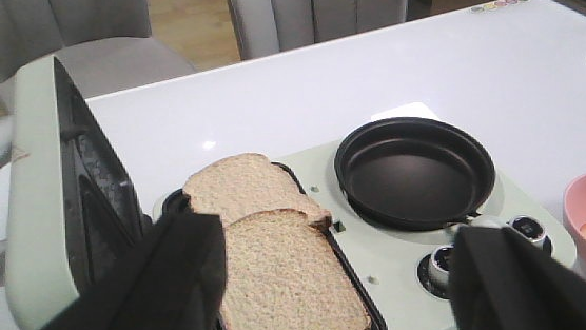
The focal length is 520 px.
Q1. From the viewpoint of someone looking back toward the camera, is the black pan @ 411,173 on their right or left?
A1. left

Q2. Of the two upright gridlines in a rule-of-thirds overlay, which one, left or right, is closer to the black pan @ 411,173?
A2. right

